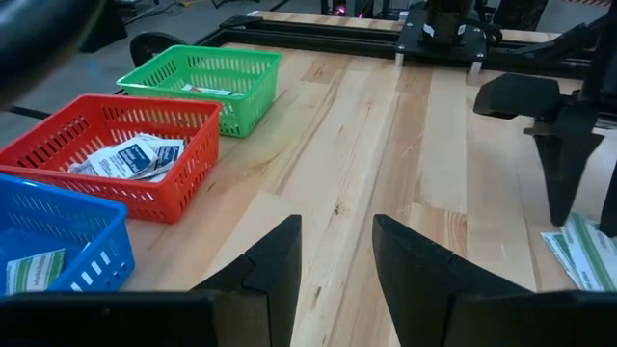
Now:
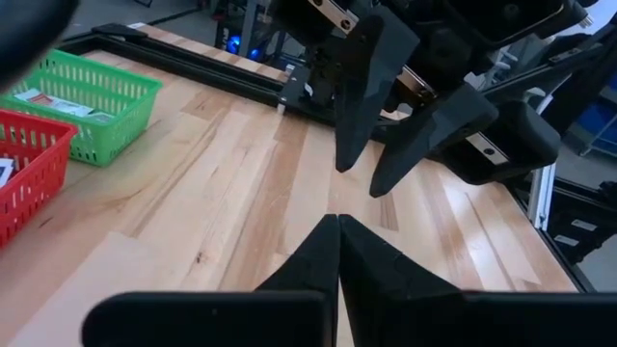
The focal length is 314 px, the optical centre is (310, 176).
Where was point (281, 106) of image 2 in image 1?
[399, 55]
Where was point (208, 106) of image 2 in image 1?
[326, 70]
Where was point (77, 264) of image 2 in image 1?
[238, 218]
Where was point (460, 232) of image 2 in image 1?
out of view
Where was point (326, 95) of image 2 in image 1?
[450, 32]
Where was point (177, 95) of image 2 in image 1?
[296, 67]
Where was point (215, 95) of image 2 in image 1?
[330, 59]
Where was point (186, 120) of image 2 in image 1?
[307, 87]
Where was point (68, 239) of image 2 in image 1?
[229, 199]
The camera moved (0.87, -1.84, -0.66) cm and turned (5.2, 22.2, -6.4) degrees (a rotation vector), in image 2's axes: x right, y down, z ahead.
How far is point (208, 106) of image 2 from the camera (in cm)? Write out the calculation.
Same point in image 1: (326, 70)
Lens distortion: small
With the camera's turn undone = (326, 70) rotated by (-5.2, -22.2, 6.4) degrees = (212, 92)
Disparity in y = 92 − 106 = -14 px
Pixels from centre = 92 − 176 = -84 px
Depth = (focal length × move down − pixels from centre × move ahead) ÷ disparity = (314 × (-1.84) − (-84) × (-0.66)) ÷ (-14) = (-577.76 − 55.44) ÷ (-14) = -633.2 ÷ (-14) = 45.2 cm
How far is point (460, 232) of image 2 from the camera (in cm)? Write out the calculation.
Same point in image 1: out of view, so can't triangulate
Depth by eye ≈ 39.5 cm
